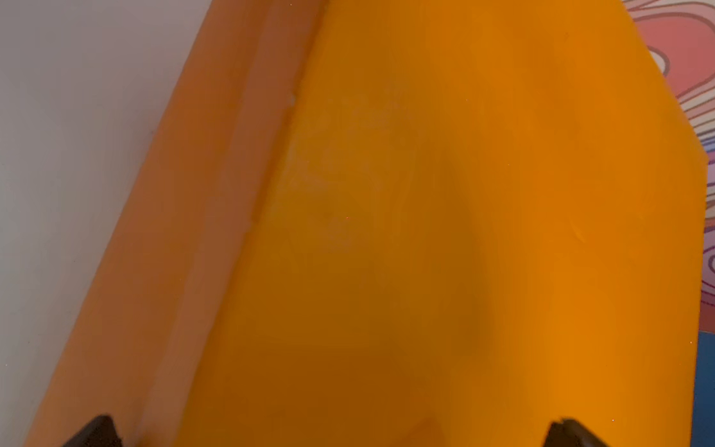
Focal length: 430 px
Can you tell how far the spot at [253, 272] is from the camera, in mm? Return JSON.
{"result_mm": 79}
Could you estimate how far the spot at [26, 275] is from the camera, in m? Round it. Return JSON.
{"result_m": 0.22}
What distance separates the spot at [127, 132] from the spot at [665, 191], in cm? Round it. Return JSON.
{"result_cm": 28}
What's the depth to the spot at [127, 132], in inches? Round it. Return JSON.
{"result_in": 10}
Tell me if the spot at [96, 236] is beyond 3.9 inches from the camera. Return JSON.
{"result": true}
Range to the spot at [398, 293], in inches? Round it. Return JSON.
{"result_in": 4}
